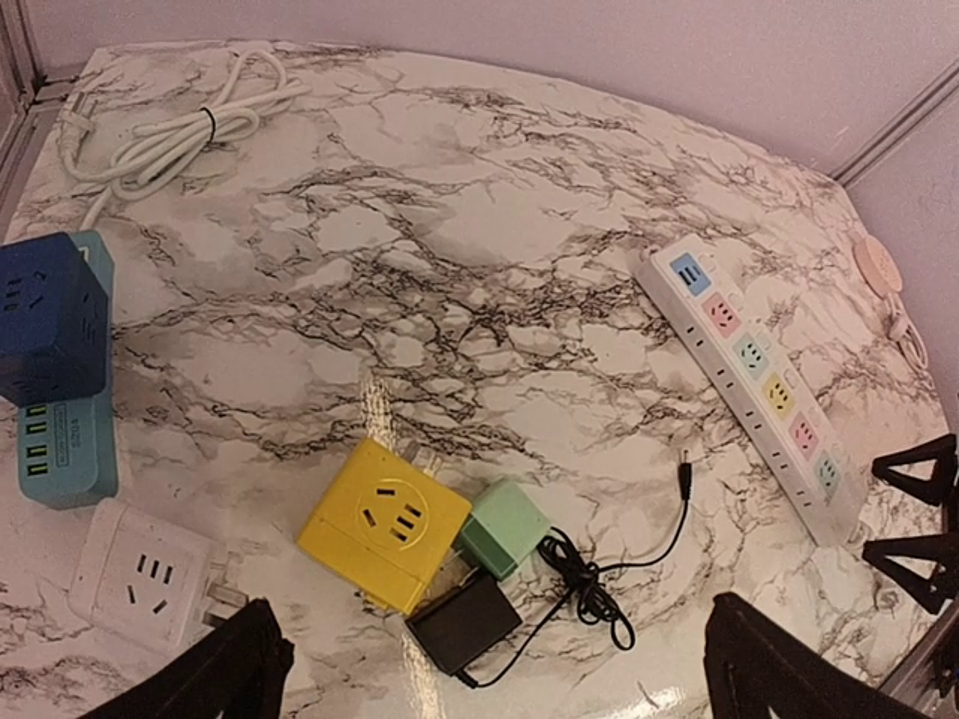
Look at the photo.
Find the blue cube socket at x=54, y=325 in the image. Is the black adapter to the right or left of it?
Right.

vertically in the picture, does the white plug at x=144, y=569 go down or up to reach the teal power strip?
Up.

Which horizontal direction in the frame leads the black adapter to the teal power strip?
Left.

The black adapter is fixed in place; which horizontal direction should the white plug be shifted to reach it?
Right.

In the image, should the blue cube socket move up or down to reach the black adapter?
Down.

